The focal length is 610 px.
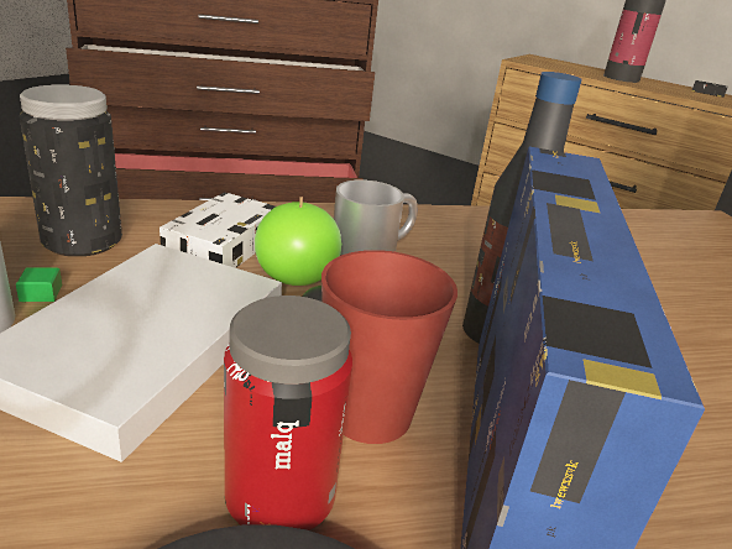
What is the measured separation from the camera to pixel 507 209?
0.486 meters

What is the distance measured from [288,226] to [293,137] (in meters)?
1.445

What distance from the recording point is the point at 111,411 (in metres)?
0.381

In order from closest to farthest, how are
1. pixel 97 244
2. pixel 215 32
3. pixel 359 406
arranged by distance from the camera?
pixel 359 406 < pixel 97 244 < pixel 215 32

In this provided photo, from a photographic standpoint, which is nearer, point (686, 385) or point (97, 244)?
point (686, 385)

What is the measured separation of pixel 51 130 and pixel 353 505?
410 mm

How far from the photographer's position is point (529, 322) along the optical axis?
268mm

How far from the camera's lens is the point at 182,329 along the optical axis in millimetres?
465

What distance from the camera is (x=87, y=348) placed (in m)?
0.432

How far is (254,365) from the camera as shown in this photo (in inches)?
11.47

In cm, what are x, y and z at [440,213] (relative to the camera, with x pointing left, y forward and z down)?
(-9.9, 80.3, -8.1)

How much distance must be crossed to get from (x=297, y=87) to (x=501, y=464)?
5.203 ft

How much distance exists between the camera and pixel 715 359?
1.865ft

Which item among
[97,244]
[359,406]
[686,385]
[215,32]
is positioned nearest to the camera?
[686,385]

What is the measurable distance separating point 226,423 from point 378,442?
0.134 meters

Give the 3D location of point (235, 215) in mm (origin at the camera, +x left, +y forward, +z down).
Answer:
(137, 640, -62)

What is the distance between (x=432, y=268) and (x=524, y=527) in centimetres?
20.9

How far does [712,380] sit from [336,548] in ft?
1.278

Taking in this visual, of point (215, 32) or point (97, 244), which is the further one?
point (215, 32)

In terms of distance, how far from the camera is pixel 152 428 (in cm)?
40.7

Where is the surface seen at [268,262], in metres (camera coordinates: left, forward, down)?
(0.090, 0.564, -0.011)

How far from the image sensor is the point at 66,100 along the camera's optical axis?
0.535 meters
